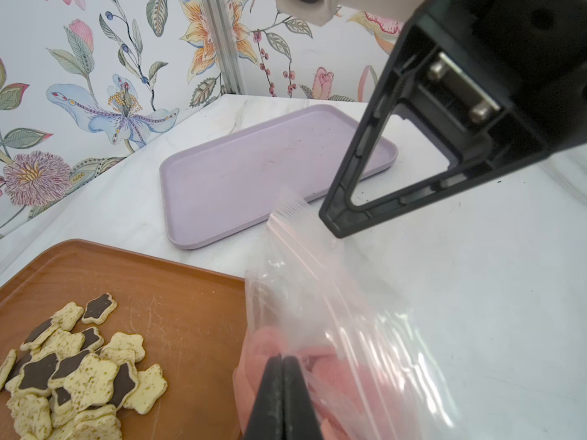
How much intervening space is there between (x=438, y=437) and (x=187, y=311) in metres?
0.20

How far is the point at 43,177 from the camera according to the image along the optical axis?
0.43m

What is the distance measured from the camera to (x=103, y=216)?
0.38 meters

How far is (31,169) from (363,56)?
1.976 feet

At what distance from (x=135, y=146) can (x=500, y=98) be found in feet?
2.01

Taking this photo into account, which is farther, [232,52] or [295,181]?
[232,52]

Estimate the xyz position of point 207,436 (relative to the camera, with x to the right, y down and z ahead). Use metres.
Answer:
(-0.057, 0.132, 0.182)

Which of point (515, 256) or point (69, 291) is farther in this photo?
point (69, 291)

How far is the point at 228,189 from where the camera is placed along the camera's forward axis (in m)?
0.37

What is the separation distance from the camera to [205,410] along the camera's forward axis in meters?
0.19

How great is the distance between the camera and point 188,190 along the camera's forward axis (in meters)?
0.38

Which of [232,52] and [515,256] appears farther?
[232,52]

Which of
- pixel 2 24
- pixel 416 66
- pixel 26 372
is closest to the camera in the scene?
pixel 416 66

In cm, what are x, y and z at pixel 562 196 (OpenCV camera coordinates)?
(27.0, -2.2, 29.0)

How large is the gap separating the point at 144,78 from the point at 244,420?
607 millimetres

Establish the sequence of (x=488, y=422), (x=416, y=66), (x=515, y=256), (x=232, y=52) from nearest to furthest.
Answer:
1. (x=416, y=66)
2. (x=488, y=422)
3. (x=515, y=256)
4. (x=232, y=52)

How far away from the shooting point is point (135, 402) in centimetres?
19.3

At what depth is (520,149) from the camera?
96mm

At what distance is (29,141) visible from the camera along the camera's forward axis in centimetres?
41.1

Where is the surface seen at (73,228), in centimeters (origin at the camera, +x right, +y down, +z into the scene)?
(-29.5, 1.0, 36.5)

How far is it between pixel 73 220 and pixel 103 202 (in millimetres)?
44

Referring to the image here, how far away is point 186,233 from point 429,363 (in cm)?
26.4

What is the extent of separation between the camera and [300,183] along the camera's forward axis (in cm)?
35.9
